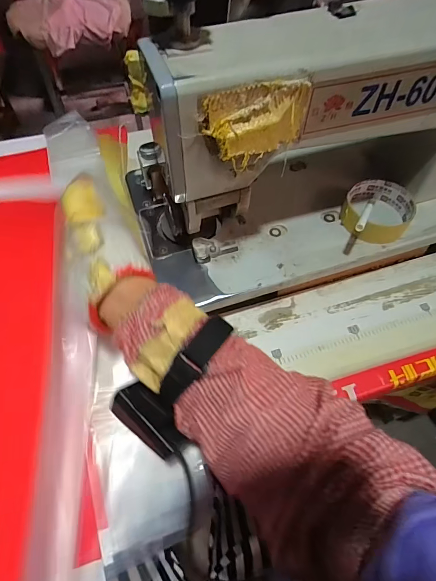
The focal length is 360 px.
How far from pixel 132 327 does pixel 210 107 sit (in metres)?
0.18

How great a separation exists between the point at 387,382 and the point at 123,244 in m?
0.32

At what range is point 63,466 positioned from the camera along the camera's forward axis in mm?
316

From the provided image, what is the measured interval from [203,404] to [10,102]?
79.20 inches

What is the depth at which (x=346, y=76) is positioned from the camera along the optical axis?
286 millimetres

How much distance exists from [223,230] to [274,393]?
0.24 meters

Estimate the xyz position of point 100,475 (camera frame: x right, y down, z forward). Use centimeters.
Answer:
(-10.5, 16.5, 31.8)

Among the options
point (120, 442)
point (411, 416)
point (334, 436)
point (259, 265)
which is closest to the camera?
point (334, 436)

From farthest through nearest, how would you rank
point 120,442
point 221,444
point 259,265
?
point 259,265 > point 120,442 > point 221,444

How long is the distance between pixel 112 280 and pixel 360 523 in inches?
9.03

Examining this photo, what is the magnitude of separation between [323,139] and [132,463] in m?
0.35

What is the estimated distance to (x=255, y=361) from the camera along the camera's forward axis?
271 mm

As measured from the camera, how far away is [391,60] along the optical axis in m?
0.29

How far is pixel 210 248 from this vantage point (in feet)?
1.37

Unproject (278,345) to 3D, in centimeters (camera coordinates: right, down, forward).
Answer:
(7.1, 6.5, 41.5)

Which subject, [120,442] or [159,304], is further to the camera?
[120,442]

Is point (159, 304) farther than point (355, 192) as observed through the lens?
No

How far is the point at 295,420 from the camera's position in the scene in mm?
243

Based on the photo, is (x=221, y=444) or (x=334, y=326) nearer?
(x=221, y=444)

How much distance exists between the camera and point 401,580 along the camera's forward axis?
0.548 feet

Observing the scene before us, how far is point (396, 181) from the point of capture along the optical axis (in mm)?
459

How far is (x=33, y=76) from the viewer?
1721 millimetres

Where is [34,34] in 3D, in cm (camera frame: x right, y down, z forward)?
(-65.3, -91.2, 126.6)
